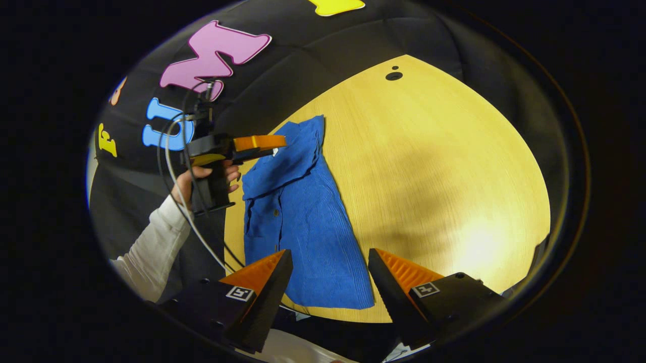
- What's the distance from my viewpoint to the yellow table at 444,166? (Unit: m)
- Approximately 0.209 metres.
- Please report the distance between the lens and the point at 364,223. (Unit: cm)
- Approximately 27.4 centimetres.
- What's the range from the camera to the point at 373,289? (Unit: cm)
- Approximately 21.0 centimetres.
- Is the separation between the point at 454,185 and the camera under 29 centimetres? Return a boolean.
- True
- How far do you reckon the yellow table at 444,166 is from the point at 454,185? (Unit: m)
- Approximately 0.040 metres.
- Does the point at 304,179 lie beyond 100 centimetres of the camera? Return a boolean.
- False
